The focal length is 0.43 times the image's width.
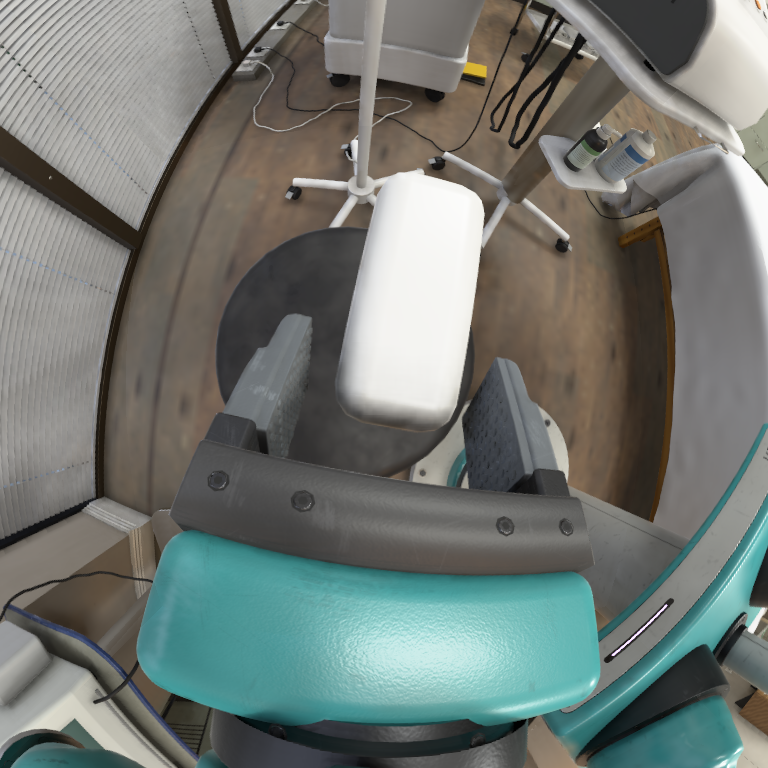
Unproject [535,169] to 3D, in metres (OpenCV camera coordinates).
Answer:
(0.414, -0.587, 0.699)

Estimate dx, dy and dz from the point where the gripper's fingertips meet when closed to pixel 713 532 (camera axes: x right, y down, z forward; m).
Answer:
(0.348, 0.164, 0.066)

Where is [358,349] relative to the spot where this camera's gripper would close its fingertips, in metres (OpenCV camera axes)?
(-0.013, -0.006, -0.027)

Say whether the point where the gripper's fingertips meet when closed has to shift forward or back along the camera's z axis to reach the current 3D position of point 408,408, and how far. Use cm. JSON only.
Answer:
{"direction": "back", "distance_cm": 2.6}

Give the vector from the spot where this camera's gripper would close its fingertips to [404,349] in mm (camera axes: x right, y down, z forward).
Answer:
(2, -6, -27)

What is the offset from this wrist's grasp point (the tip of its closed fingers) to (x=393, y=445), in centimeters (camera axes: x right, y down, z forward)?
(0.6, 7.6, 24.7)

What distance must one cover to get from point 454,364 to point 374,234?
2.10 inches

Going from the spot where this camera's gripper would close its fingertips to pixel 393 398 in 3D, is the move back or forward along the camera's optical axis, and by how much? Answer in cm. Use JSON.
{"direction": "back", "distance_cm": 2.7}

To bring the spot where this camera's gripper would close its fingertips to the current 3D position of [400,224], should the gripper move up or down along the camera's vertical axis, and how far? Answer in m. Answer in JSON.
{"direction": "up", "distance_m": 0.050}

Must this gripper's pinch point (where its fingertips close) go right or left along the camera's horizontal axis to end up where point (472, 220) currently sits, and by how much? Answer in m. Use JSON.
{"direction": "right", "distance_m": 0.028}

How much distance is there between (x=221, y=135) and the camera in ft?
2.909

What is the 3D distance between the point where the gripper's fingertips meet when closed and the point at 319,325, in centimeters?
26.0

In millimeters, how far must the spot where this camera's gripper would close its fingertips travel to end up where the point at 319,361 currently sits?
253

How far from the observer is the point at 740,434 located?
482 mm

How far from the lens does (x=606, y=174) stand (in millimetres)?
523

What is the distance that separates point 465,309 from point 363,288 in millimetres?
35

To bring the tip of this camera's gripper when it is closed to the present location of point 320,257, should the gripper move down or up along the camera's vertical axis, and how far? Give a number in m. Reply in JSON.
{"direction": "up", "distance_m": 0.148}

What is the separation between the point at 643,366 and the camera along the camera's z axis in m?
1.038

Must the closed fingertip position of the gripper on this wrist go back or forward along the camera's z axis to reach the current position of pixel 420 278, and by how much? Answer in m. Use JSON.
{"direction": "back", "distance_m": 0.027}

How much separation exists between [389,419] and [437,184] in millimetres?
88
